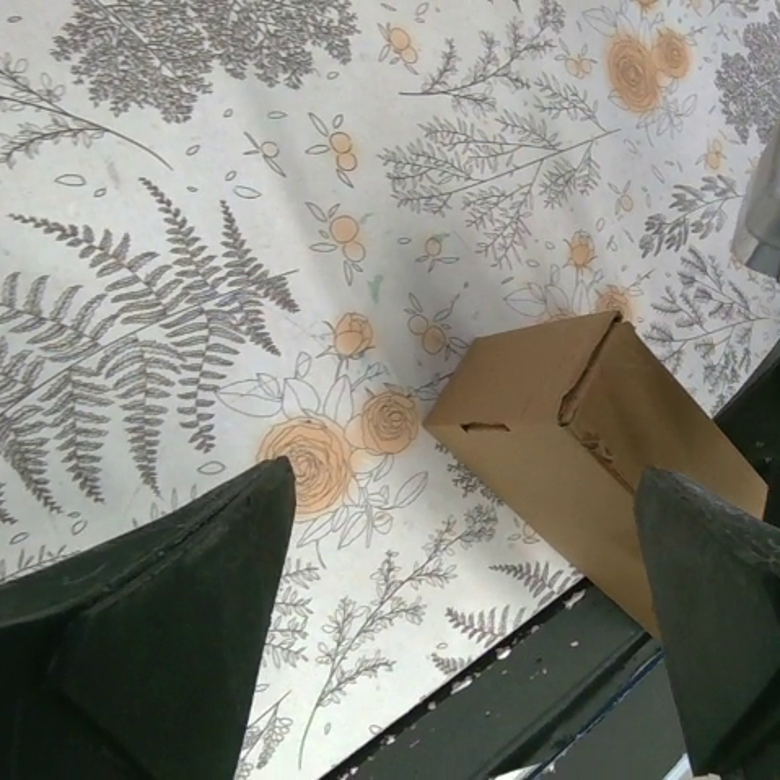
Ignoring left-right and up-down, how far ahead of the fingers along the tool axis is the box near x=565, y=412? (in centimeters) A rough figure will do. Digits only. 6
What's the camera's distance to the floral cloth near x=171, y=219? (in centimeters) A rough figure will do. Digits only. 25
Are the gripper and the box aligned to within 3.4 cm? no
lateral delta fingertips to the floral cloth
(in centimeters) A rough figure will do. left: 11
